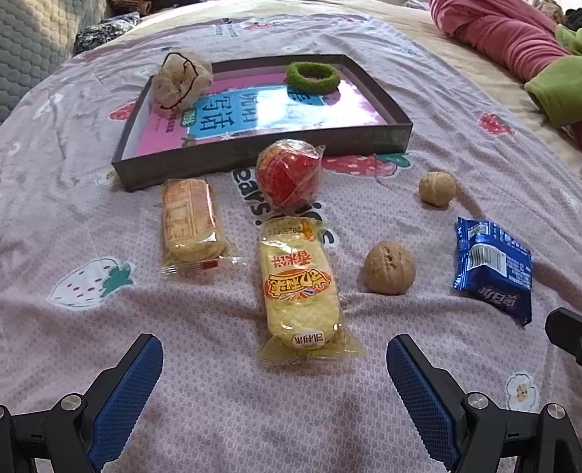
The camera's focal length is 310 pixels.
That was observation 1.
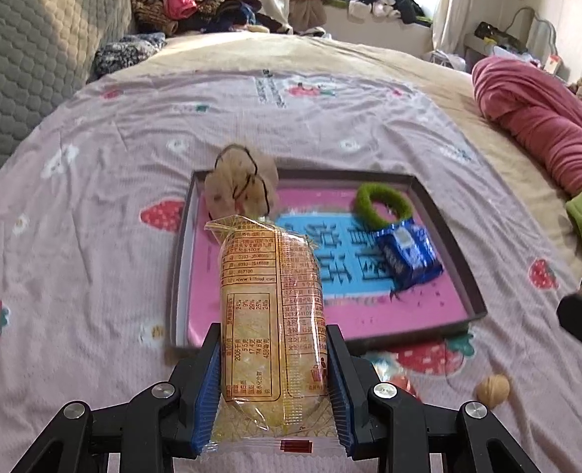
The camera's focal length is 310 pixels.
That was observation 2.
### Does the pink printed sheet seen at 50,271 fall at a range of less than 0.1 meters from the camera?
No

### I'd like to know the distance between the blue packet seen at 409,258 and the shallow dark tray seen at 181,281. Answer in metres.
0.229 meters

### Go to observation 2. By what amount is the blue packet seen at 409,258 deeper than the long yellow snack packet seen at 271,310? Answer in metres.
0.196 meters

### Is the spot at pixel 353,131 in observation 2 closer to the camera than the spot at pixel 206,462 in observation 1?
No

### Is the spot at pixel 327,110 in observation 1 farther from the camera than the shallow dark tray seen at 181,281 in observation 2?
Yes

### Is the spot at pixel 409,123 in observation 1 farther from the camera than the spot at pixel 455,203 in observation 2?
No

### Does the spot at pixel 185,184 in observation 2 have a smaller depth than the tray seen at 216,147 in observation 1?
No

